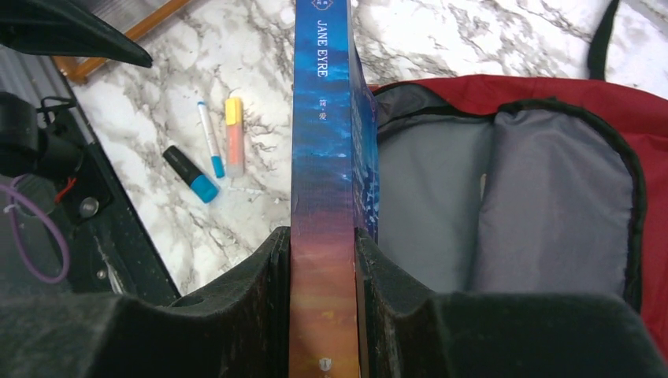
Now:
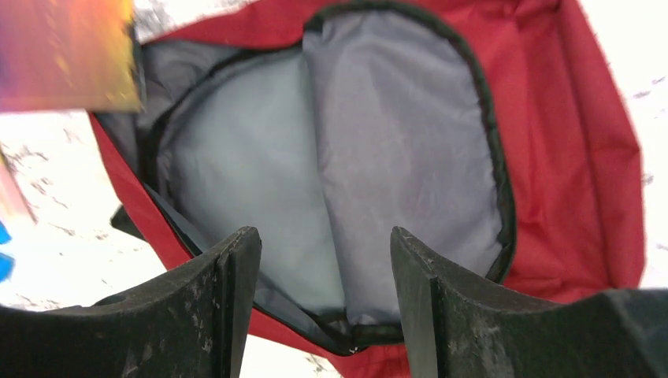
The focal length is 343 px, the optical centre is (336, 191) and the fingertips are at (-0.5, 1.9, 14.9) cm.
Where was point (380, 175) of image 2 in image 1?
[531, 232]
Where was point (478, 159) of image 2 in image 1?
[616, 253]
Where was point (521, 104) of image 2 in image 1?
out of view
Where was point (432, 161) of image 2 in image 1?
[576, 239]
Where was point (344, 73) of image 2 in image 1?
[527, 150]
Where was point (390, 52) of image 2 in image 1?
[569, 146]
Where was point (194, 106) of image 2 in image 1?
[388, 133]
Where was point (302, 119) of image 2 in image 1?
[469, 171]
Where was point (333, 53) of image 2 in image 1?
[522, 133]
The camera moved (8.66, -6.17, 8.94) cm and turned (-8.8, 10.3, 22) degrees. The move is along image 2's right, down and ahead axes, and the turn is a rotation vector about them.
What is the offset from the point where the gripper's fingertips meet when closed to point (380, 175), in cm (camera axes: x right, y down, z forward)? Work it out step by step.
In image 1: (531, 232)
Lens distortion: small
Corrected for the turn = (531, 232) rotated by (8.8, -10.3, -22) degrees = (450, 120)
Shift in x = 450 - 380 = 70 px
Pixels from centre = 450 - 336 = 114 px
Depth = (focal length × move right - pixels from centre × move ahead) / shift = (343 × 8.66 - 114 × 8.94) / 70 = (2970.38 - 1019.16) / 70 = 1951.22 / 70 = 27.9 cm
Right of the camera = (x - centre x) × depth / focal length = (380 - 336) × 27.9 / 343 = 3.6 cm
Down from the camera = (y - centre y) × depth / focal length = (175 - 191) × 27.9 / 343 = -1.3 cm
Offset = (right, down, depth) - fingertips = (3.6, -1.3, 27.9) - (-0.5, 1.9, 14.9) = (4.1, -3.2, 13.0) cm
Is that point where the fingertips would close? no
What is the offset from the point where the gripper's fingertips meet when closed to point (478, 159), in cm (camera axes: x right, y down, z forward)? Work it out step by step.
In image 1: (616, 253)
Lens distortion: small
Corrected for the turn = (616, 253) rotated by (8.8, -10.3, -22) degrees = (521, 111)
Shift in y = 111 - 159 = -48 px
Pixels from centre = 111 - 191 = -80 px
Depth = (focal length × move down - pixels from centre × move ahead) / shift = (343 × (-6.17) - (-80) × 8.94) / (-48) = (-2116.31 - (-715.2)) / (-48) = -1401.11 / (-48) = 29.2 cm
Right of the camera = (x - centre x) × depth / focal length = (478 - 336) × 29.2 / 343 = 12.1 cm
Down from the camera = (y - centre y) × depth / focal length = (159 - 191) × 29.2 / 343 = -2.7 cm
Offset = (right, down, depth) - fingertips = (12.1, -2.7, 29.2) - (-0.5, 1.9, 14.9) = (12.6, -4.6, 14.3) cm
Is that point where the fingertips would close? no
